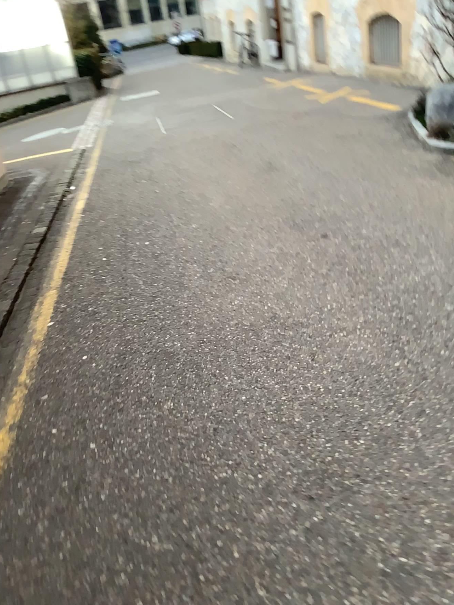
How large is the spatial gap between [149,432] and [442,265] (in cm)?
179

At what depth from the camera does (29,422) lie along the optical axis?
233cm

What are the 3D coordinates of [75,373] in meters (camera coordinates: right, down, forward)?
(-0.73, 0.34, 2.62)

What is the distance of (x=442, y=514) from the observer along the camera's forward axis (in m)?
1.54

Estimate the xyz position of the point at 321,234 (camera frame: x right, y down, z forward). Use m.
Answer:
(0.64, -0.45, 3.63)

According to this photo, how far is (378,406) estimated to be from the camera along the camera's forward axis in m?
2.00

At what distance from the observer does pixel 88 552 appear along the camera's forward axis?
166cm

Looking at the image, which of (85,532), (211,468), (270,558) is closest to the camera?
(270,558)

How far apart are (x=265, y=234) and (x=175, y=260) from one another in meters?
0.66

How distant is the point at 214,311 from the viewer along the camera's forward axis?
115 inches

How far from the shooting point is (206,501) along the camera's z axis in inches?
68.9

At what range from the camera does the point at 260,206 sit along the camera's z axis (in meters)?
4.38

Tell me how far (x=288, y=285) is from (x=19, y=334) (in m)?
1.57

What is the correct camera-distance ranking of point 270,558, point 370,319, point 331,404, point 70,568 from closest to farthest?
point 270,558 < point 70,568 < point 331,404 < point 370,319

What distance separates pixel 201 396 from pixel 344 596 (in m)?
1.04

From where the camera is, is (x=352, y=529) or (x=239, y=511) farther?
(x=239, y=511)

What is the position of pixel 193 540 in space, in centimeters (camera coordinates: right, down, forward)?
(-10, 71, 163)

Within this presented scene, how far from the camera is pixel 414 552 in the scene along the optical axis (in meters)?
1.45

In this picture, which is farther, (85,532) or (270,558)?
(85,532)

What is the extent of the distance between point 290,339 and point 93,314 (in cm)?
128

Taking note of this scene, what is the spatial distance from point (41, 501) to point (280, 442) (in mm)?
858

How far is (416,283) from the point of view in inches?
109

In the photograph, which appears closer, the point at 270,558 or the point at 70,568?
the point at 270,558
